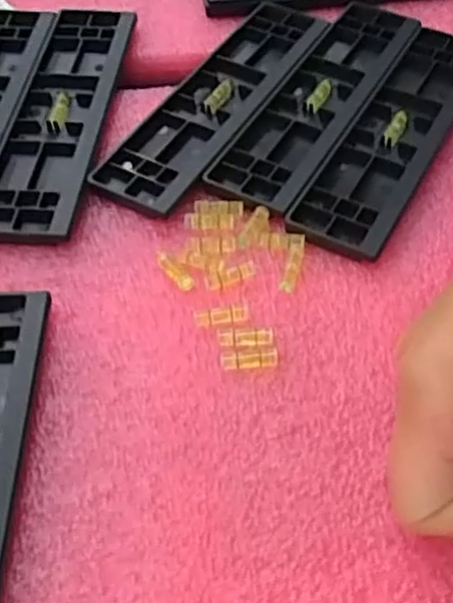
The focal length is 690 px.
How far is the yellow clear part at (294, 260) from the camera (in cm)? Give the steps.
Endpoints: (298, 234), (288, 293)
Actual size ≈ 2.4 cm
Apparent size = sqrt((298 - 288)^2 + (293 - 234)^2) = 60 px
Depth = focal length * actual size / apparent size = 690 * 2.4 / 60 = 27.6 cm
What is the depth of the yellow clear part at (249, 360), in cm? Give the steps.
Endpoints: (220, 362), (278, 357)
Actual size ≈ 2.1 cm
Apparent size = sqrt((278 - 220)^2 + (362 - 357)^2) = 58 px
Depth = focal length * actual size / apparent size = 690 * 2.1 / 58 = 25.0 cm
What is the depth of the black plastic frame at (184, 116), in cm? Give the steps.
Endpoints: (120, 203), (308, 15)
Actual size ≈ 13.1 cm
Apparent size = sqrt((308 - 120)^2 + (203 - 15)^2) = 266 px
Depth = focal length * actual size / apparent size = 690 * 13.1 / 266 = 34.0 cm
